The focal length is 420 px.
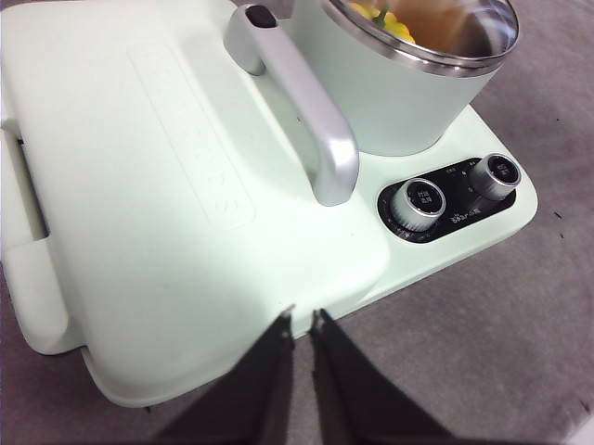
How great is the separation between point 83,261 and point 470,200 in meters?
0.267

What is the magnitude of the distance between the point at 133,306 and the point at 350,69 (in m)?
0.192

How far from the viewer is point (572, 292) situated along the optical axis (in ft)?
1.260

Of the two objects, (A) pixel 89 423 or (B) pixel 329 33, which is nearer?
(A) pixel 89 423

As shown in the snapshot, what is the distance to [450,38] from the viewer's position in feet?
1.156

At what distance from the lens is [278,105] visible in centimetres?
27.4

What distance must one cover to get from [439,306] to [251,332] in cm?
19.4

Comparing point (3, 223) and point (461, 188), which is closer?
point (3, 223)

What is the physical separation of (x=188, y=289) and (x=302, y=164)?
0.101m

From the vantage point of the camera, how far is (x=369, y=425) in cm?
6.9

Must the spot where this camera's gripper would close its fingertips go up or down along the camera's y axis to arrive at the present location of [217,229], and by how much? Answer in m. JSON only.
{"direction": "up", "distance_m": 0.026}

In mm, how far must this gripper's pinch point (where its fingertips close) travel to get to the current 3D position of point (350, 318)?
196

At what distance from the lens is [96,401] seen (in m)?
0.242

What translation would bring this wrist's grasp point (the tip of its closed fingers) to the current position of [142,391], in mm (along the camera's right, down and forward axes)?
(-70, 43, 59)

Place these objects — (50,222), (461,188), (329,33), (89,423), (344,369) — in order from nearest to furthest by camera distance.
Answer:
(344,369), (50,222), (89,423), (329,33), (461,188)

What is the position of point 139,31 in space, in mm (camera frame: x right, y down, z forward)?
(-108, -126, 278)

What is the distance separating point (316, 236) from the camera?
0.230 meters

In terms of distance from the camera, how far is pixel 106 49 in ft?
0.860

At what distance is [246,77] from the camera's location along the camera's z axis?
0.281m

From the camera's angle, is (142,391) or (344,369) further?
(142,391)

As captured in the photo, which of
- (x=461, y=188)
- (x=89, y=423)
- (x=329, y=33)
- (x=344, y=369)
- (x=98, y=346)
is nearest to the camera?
(x=344, y=369)

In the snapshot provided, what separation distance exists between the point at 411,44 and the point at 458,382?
23.5cm

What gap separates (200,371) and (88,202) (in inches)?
3.90

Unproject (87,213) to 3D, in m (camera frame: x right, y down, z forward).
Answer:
(-0.105, -0.004, 0.206)

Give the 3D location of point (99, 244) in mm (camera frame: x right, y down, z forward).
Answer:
(-96, 10, 200)

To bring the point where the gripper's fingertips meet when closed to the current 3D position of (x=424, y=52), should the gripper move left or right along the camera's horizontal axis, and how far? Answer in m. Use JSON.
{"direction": "right", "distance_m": 0.070}

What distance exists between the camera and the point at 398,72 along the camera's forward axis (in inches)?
10.32
